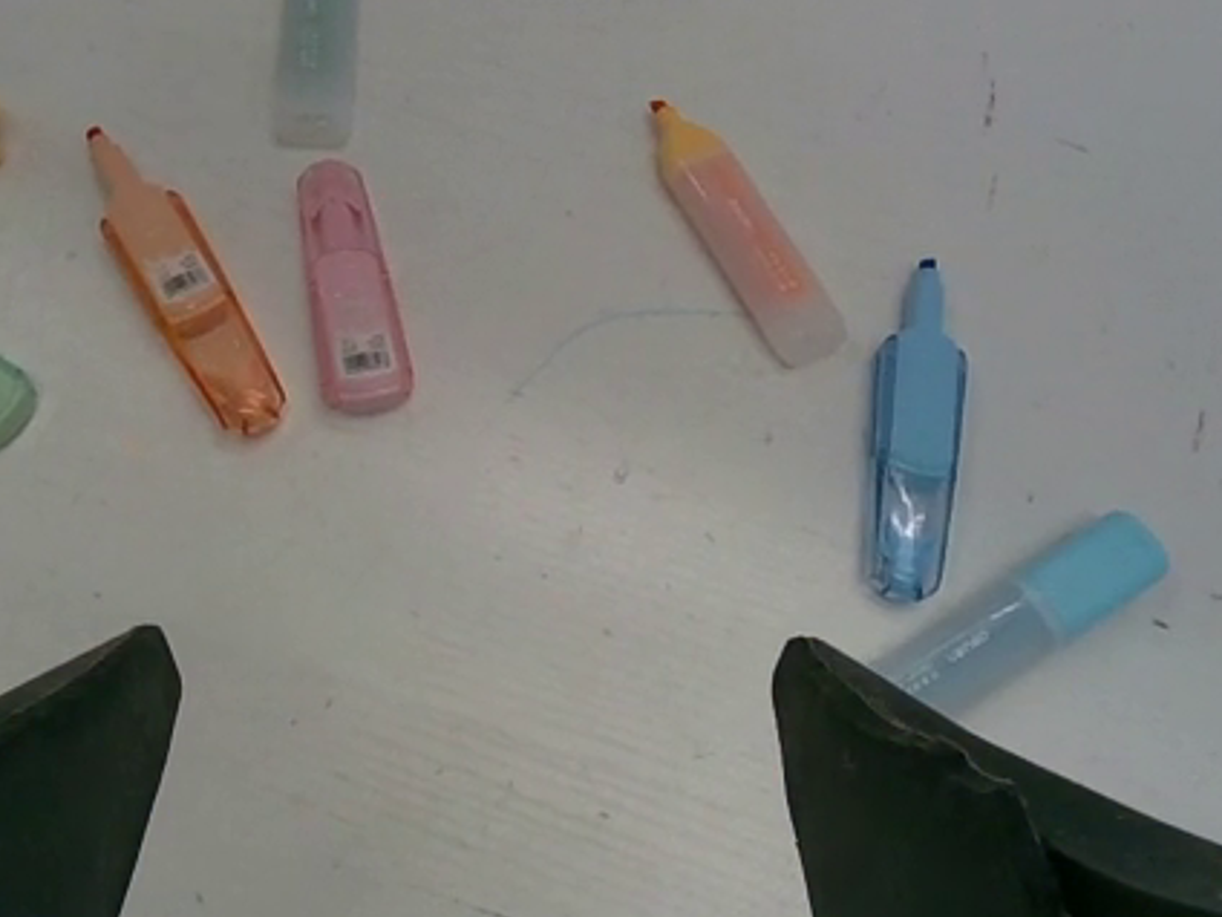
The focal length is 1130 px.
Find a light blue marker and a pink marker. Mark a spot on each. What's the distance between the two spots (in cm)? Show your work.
Light blue marker: pixel (1073, 586), depth: about 31.5 cm
Pink marker: pixel (361, 350), depth: about 32.5 cm
Offset in the image plane: about 21.2 cm
Depth offset = 32.5 - 31.5 = 1.0 cm
Straight-line distance = sqrt(offset in the image plane^2 + depth offset^2) = sqrt(21.2^2 + 1.0^2) = 21.2 cm
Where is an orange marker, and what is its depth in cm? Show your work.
Location: (168, 263)
Edges: (143, 301), (215, 259)
Apparent size = sqrt((215 - 143)^2 + (301 - 259)^2) = 83 px
True size: about 2.4 cm
Distance from the camera = focal length * true size / apparent size = 1130 * 2.4 / 83 = 32.7 cm
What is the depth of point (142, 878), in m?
0.28
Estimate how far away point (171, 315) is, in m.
0.33
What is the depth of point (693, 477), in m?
0.33
